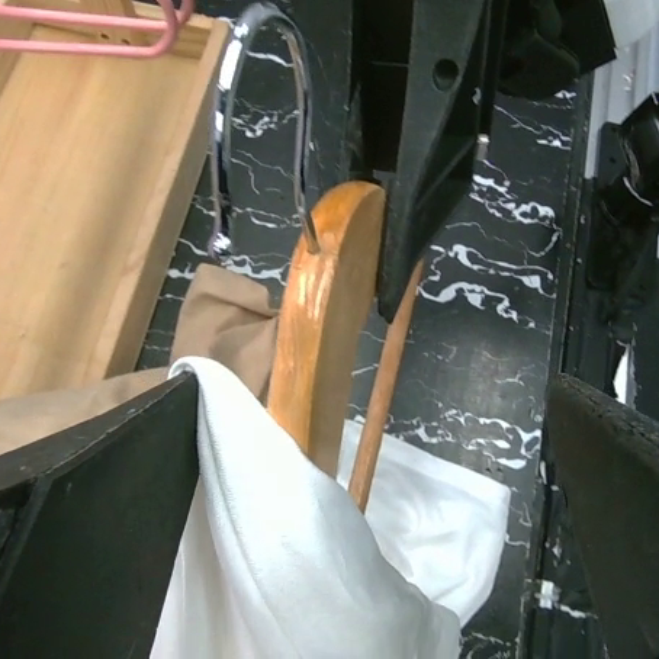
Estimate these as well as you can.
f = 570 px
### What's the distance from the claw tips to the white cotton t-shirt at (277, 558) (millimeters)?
48 mm

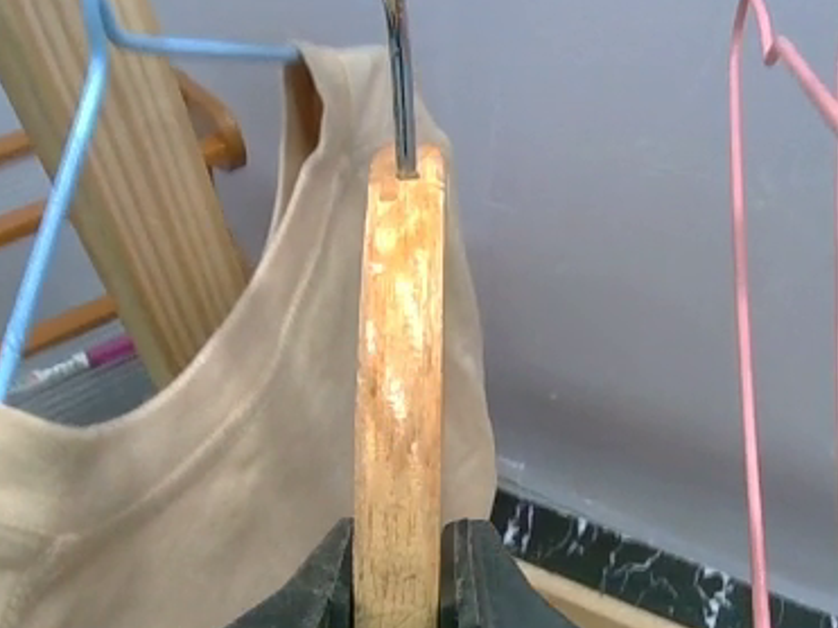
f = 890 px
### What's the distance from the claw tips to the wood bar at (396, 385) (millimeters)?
46 mm

